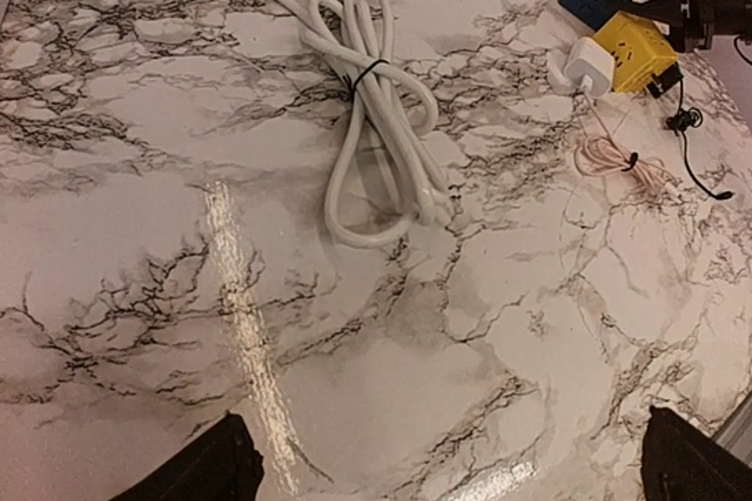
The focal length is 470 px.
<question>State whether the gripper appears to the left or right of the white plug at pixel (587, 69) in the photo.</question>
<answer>Left.</answer>
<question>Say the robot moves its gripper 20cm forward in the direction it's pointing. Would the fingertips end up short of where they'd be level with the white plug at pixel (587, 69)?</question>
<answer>Yep.</answer>
